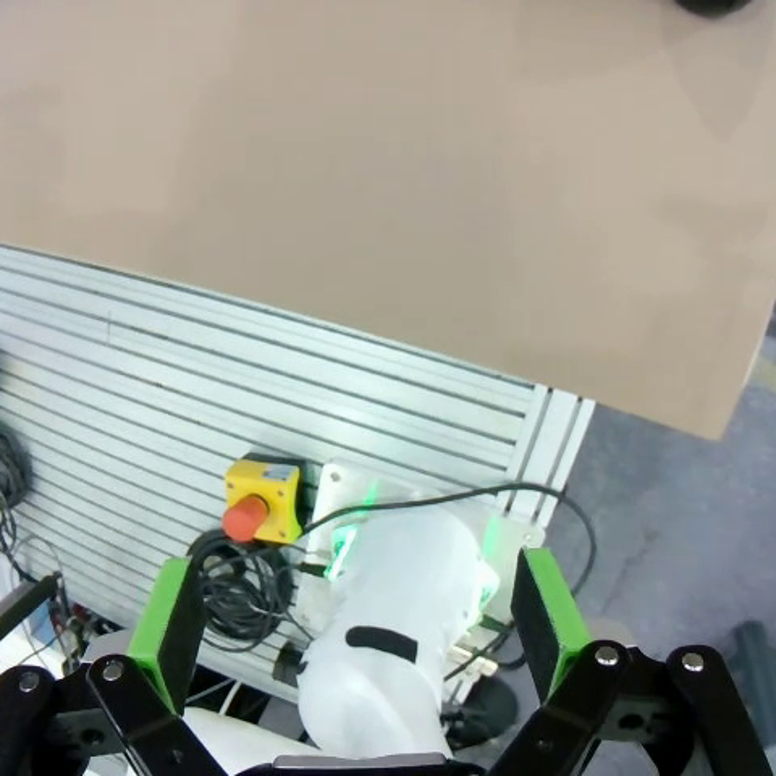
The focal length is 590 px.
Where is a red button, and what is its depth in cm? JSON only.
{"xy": [243, 518], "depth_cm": 56.3}
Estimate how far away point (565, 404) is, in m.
0.533
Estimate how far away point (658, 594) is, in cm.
136.3
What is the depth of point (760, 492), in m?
1.196
